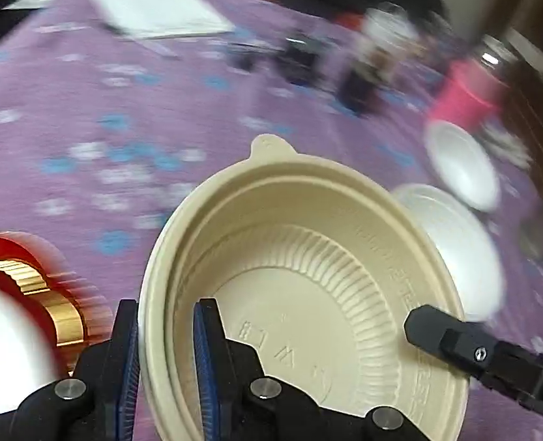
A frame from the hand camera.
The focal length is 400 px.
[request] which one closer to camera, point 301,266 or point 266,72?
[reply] Point 301,266
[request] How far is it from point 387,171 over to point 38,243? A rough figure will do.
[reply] 38 cm
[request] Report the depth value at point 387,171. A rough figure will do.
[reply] 47 cm
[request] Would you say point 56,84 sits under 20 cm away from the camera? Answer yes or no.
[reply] No
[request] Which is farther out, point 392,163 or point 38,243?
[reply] Point 392,163
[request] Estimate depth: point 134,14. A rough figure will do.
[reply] 50 cm
